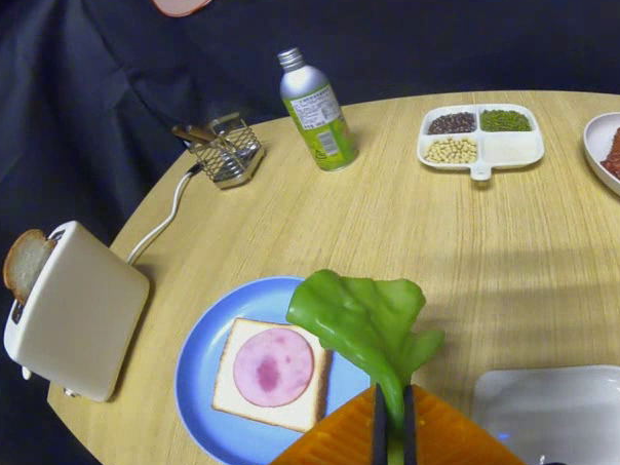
the spot at pixel column 527, row 115 distance from viewpoint: 369 millimeters
greater camera distance (the spot at pixel column 460, row 116, the spot at pixel column 372, row 37): the spot at pixel column 372, row 37
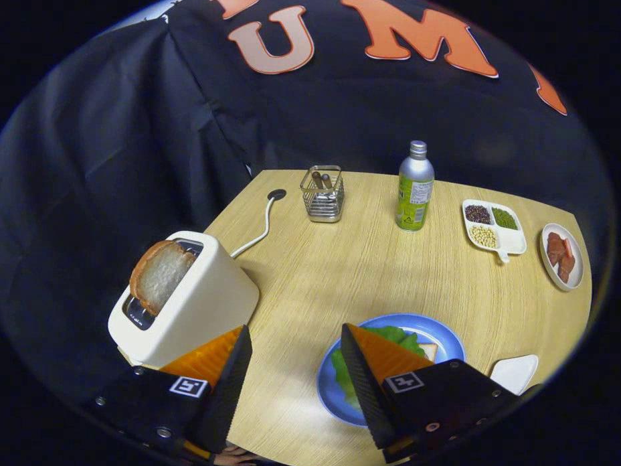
the spot at pixel column 239, row 177 distance from viewpoint: 989 millimeters
greater camera distance (the spot at pixel column 197, row 116, the spot at pixel column 288, row 402): the spot at pixel column 197, row 116
